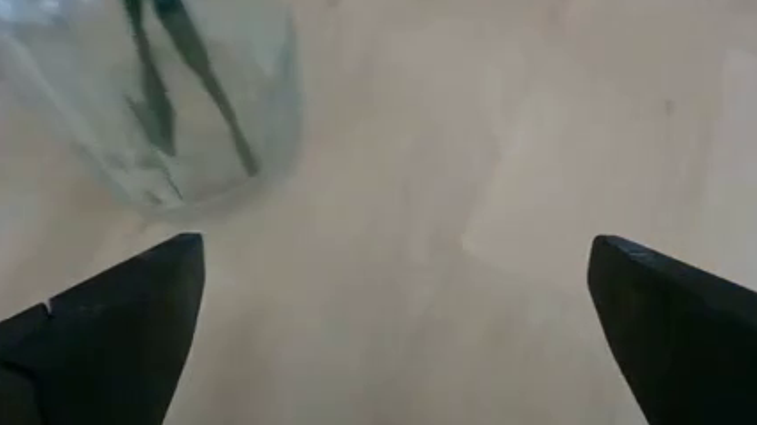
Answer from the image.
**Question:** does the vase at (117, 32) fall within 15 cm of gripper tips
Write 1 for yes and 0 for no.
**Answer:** 1

